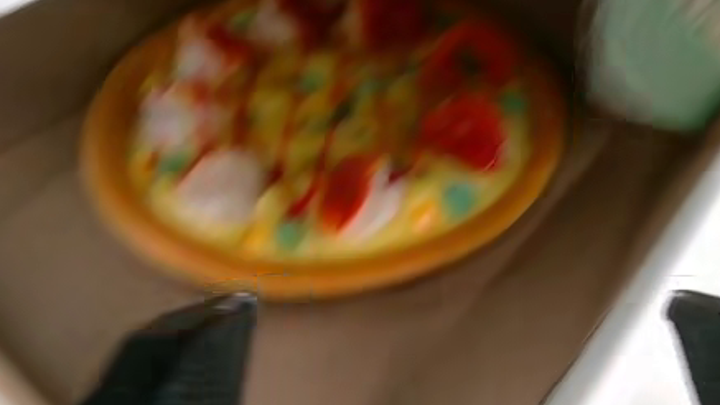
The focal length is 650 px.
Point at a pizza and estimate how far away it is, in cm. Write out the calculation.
Pixel: (320, 127)
Edge pixels: (81, 138), (567, 138)
Size in the image = 567 − 81 = 486 px
Real size ≈ 16.8 cm
Distance from the camera = focal length × real size ÷ size in the image = 650 × 16.8 ÷ 486 = 22.5 cm
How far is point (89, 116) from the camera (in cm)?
23.0
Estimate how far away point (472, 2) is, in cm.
26.1
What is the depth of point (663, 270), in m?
0.194
